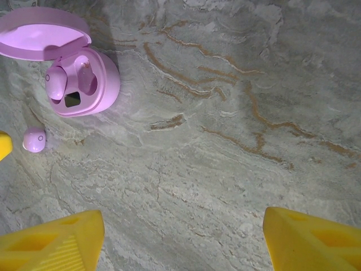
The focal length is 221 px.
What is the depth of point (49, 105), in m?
0.183
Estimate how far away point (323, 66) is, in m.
0.091
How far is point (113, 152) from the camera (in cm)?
15.2
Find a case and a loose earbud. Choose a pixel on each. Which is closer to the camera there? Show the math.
Case: at (104, 79), depth ≈ 12.8 cm
Loose earbud: at (34, 139), depth ≈ 18.1 cm
Depths: 12.8 < 18.1
Closer: case
